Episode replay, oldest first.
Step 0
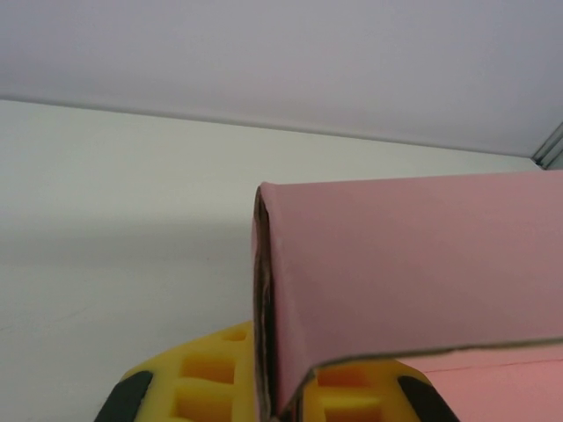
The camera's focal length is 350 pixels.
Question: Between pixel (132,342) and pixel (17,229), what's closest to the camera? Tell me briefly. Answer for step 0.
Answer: Going with pixel (132,342).

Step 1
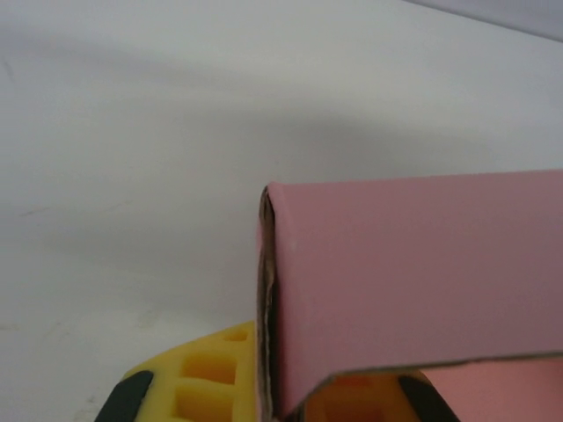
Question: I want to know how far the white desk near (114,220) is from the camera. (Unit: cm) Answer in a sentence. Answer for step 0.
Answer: It's 35 centimeters away.

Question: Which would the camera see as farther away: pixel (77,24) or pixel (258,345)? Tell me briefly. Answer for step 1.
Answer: Farther: pixel (77,24)

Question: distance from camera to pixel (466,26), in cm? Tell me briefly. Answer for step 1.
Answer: 42 centimeters.

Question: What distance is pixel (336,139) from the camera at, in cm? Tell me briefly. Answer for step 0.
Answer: Roughly 57 centimeters.

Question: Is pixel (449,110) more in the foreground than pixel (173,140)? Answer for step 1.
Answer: No.

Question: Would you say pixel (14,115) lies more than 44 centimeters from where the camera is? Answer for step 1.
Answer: No.

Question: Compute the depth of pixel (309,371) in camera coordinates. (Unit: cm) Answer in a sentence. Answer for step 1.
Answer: Pixel (309,371) sits about 7 centimeters away.

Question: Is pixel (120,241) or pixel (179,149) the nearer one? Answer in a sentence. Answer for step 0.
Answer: Pixel (120,241) is closer to the camera.

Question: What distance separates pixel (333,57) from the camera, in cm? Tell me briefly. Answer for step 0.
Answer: Estimated at 52 centimeters.

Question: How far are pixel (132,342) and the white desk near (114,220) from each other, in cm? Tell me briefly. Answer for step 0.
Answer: Close to 14 centimeters.

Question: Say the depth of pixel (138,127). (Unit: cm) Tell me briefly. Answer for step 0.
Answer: Depth: 47 centimeters.

